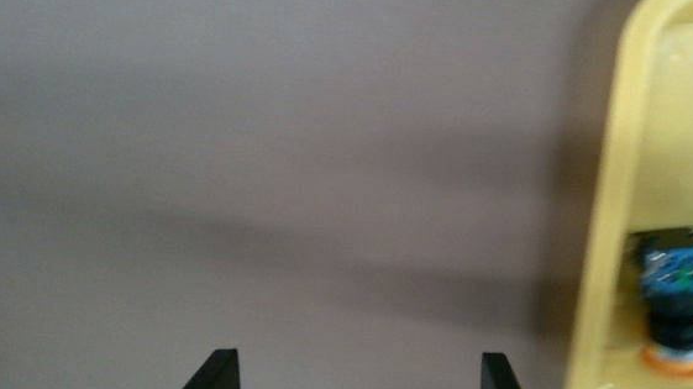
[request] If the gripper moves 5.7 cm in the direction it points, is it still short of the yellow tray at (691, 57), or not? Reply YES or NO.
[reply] YES
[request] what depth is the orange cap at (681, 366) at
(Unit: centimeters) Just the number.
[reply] 26.0
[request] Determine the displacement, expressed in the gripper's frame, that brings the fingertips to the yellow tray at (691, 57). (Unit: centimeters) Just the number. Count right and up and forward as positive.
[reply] [+15.8, +11.9, +8.4]
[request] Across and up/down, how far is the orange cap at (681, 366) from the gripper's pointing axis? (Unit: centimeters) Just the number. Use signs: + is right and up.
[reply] [+16.9, -4.5]
